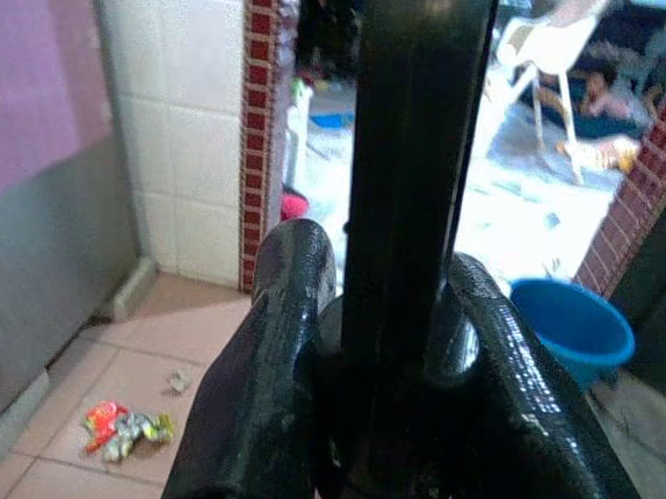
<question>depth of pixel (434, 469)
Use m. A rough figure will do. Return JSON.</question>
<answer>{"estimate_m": 0.06}</answer>
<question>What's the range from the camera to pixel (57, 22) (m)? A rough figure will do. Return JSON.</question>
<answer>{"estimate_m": 0.78}</answer>
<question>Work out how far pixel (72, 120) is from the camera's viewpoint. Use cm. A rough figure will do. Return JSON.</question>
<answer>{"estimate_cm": 85}</answer>
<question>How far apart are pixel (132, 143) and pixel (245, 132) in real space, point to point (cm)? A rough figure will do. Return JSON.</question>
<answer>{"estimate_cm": 29}</answer>
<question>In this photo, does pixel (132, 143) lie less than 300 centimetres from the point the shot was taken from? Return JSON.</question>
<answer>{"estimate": true}</answer>
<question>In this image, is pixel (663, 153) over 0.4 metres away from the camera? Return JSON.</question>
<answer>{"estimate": true}</answer>
